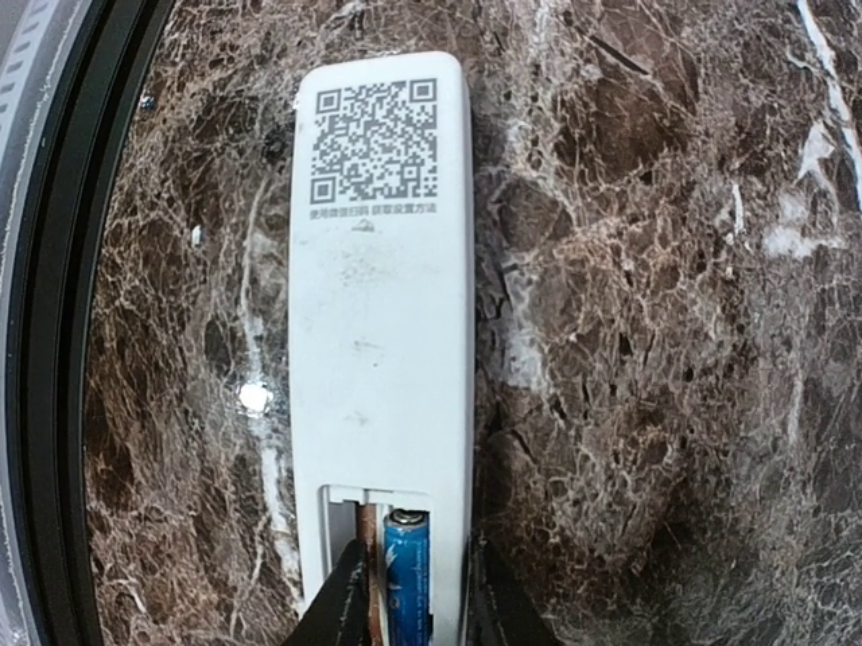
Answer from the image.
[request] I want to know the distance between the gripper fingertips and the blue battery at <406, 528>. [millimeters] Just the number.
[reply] 14
